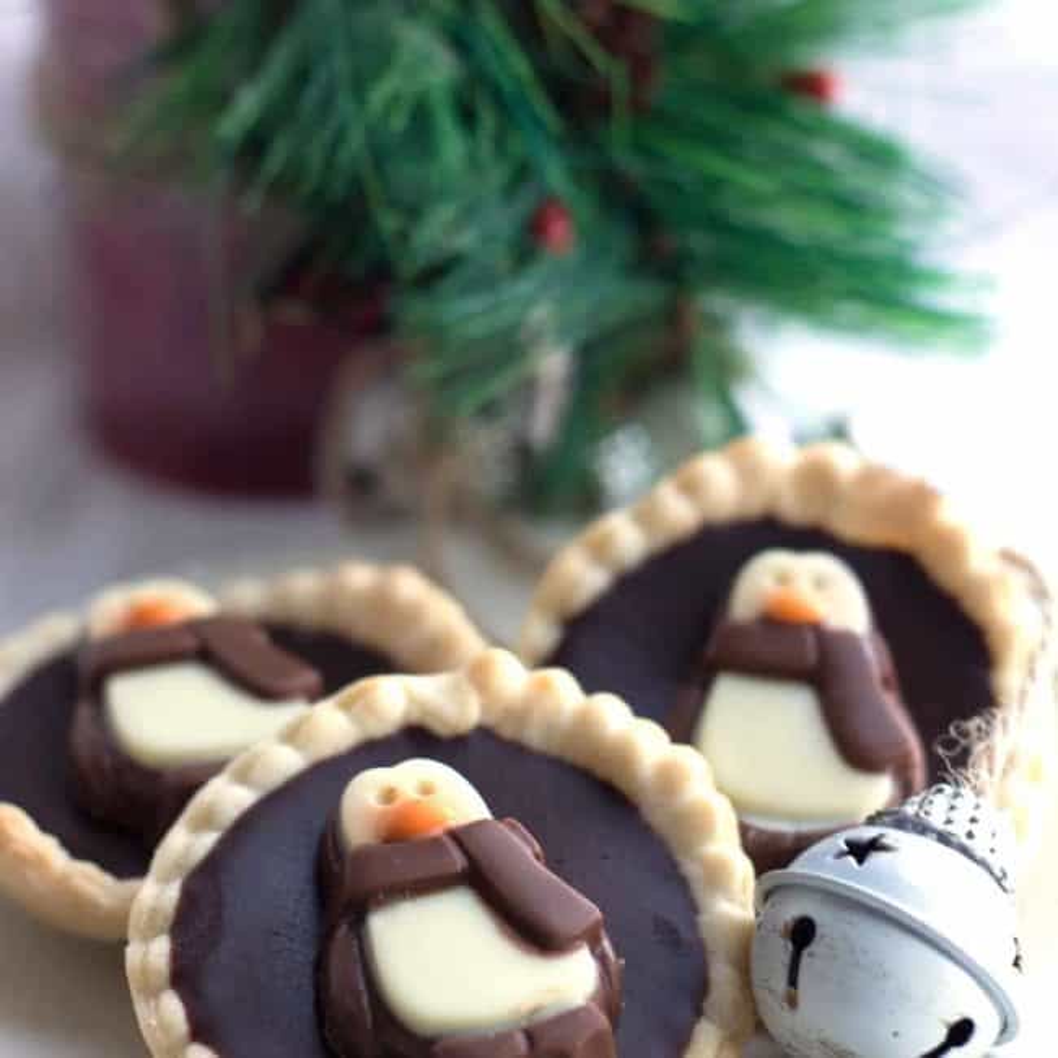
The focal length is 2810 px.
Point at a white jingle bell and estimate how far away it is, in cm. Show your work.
Location: (892, 938)
Edges: (772, 1036), (1009, 840)
Span in pixels = √((1009 − 772)² + (1036 − 840)²) = 308 px
Actual span ≈ 3.5 cm
Depth = focal length × actual span / span in pixels = 2810 × 3.5 / 308 = 31.9 cm
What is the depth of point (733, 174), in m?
0.443
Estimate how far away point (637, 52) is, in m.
0.442
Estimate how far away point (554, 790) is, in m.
0.349
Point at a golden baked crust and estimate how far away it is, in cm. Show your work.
Location: (521, 723)
Edges: (160, 845), (731, 811)
Span in pixels = √((731 − 160)² + (845 − 811)²) = 572 px
Actual span ≈ 7.1 cm
Depth = focal length × actual span / span in pixels = 2810 × 7.1 / 572 = 34.9 cm
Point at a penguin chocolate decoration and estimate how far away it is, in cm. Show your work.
Location: (800, 702)
Edges: (777, 549), (819, 835)
Span in pixels = √((819 − 777)² + (835 − 549)²) = 289 px
Actual span ≈ 3.8 cm
Depth = focal length × actual span / span in pixels = 2810 × 3.8 / 289 = 36.9 cm
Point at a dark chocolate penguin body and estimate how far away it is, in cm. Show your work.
Location: (505, 897)
Edges: (329, 917), (619, 972)
Span in pixels = √((619 − 329)² + (972 − 917)²) = 295 px
Actual span ≈ 3.4 cm
Depth = focal length × actual span / span in pixels = 2810 × 3.4 / 295 = 32.4 cm
